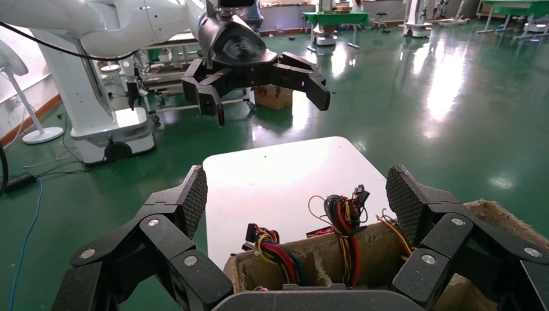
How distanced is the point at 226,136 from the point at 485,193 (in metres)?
1.850

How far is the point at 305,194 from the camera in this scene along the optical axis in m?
0.856

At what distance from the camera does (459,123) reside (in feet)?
7.640

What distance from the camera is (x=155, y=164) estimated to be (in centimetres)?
204.2

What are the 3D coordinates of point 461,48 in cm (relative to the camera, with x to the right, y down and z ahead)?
(279.4, -166.7, 422.5)

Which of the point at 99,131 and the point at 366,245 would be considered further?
the point at 99,131

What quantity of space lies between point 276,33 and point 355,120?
12.474 feet

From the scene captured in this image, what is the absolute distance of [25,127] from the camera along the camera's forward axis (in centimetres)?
264.0

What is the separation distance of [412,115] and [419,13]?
11.015ft

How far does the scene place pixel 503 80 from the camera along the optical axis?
3108 millimetres

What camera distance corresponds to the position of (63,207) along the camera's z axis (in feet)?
5.464

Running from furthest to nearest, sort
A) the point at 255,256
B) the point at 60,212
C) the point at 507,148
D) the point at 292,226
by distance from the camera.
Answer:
the point at 507,148 → the point at 60,212 → the point at 292,226 → the point at 255,256

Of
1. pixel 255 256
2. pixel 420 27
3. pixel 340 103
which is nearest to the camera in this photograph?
pixel 255 256

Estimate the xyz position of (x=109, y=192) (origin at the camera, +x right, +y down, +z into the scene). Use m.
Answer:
(-1.058, 0.213, 1.782)

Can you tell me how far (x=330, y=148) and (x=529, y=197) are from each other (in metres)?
1.366

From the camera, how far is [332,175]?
0.931 m

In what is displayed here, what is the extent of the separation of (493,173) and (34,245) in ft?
8.736

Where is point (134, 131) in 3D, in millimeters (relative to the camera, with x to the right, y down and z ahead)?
(-1000, -194, 1989)

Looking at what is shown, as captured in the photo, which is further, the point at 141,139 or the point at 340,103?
the point at 340,103

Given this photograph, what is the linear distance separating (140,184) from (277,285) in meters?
1.705

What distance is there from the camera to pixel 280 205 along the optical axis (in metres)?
0.819

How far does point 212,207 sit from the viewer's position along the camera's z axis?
32.27 inches

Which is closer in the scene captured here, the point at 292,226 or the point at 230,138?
the point at 292,226
